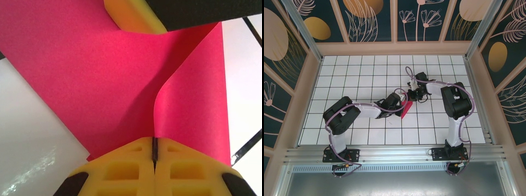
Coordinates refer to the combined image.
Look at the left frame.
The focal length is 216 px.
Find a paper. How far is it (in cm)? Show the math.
Location: (194, 96)
Edge pixels: (1, 50), (221, 50)
Size in pixels = 221 − 1 = 220 px
True size ≈ 10.6 cm
Distance = focal length × true size / size in pixels = 216 × 10.6 / 220 = 10.4 cm
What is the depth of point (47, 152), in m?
0.088
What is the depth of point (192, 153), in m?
0.075
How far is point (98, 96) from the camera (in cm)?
9.7
